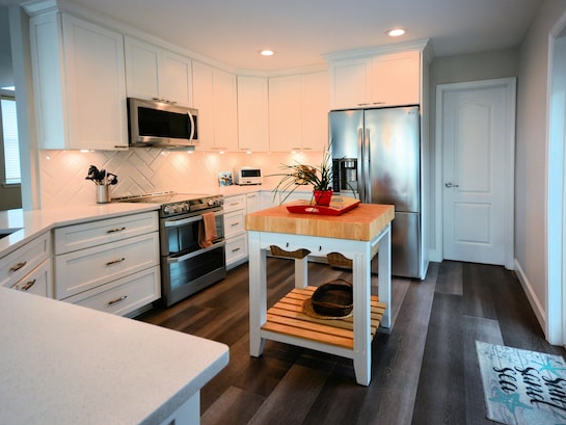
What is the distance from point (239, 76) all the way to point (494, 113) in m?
3.07

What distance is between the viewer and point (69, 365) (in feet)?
2.01

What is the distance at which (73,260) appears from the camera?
8.61 feet

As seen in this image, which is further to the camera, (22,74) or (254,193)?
(254,193)

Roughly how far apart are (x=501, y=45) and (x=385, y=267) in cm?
298

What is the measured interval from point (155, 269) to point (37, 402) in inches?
114

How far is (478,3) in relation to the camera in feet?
9.98

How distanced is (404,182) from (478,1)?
168 cm

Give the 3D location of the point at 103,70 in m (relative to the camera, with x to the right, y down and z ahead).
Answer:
(-1.46, -1.16, 3.21)

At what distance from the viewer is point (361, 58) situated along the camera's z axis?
4.16 meters

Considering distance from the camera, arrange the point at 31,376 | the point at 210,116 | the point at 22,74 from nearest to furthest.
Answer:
the point at 31,376 < the point at 22,74 < the point at 210,116

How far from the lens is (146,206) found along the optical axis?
125 inches

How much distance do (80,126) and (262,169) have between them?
2.88 metres

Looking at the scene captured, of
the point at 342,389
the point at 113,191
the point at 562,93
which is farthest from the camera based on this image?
the point at 113,191

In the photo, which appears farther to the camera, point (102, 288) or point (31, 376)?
point (102, 288)

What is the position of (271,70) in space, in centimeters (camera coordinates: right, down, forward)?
(-14, -181, 499)

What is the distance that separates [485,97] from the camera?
4.47m

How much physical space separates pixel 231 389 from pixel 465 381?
1314 mm

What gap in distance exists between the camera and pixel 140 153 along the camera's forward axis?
393cm

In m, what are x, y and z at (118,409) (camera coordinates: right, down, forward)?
(-0.21, 0.25, 0.50)

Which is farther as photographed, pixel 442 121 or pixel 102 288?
pixel 442 121

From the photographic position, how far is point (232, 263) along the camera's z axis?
445cm

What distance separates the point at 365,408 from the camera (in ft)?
6.46
